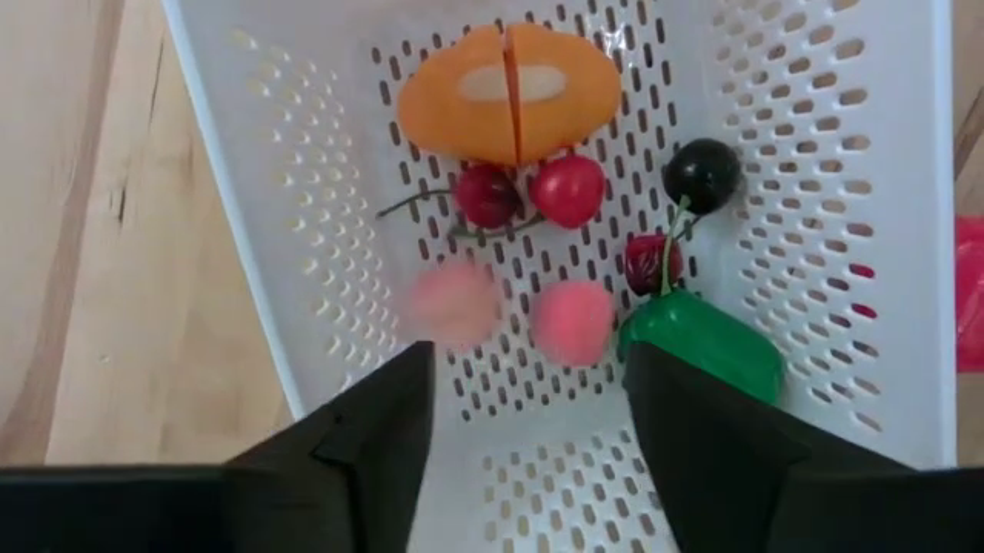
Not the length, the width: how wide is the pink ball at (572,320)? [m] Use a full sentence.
The pink ball at (572,320) is approximately 0.029 m in width.
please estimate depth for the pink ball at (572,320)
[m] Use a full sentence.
The pink ball at (572,320) sits 0.170 m from the camera.
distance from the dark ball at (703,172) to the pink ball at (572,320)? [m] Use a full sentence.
The actual distance between the dark ball at (703,172) and the pink ball at (572,320) is close to 0.066 m.
